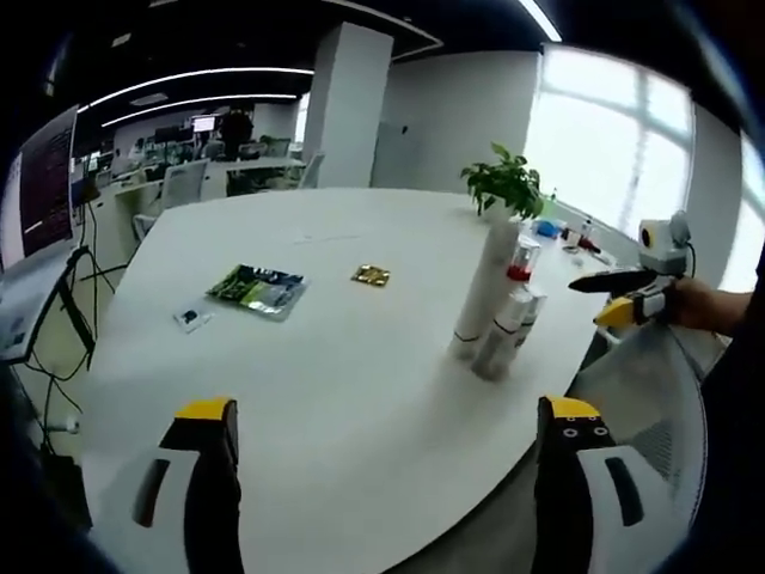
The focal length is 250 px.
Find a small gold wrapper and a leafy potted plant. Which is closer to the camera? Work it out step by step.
Small gold wrapper: pixel (367, 274), depth ≈ 48.0 cm
Leafy potted plant: pixel (503, 188), depth ≈ 91.3 cm
Depths: 48.0 < 91.3
Closer to the camera: small gold wrapper
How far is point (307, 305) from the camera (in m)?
0.375
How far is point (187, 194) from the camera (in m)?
1.259
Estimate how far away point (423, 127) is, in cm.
291.6
